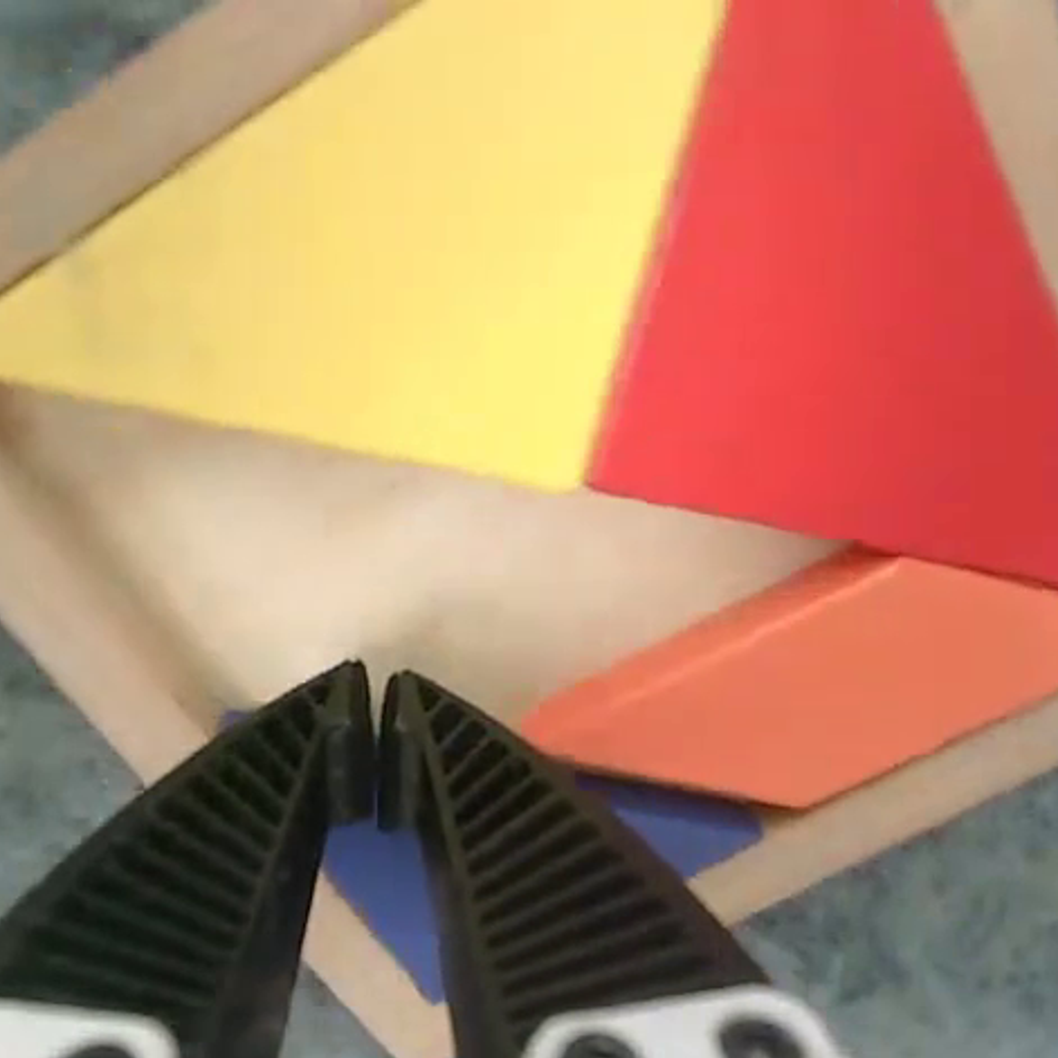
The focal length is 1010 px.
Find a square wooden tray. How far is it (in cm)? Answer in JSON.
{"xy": [185, 567], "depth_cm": 11.8}
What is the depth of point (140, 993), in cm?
7.8
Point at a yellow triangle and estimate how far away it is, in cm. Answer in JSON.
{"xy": [394, 270], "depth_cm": 10.0}
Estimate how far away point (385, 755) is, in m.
0.118
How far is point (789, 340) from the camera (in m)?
0.103
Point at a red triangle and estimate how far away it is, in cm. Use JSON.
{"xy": [852, 369], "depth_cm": 10.4}
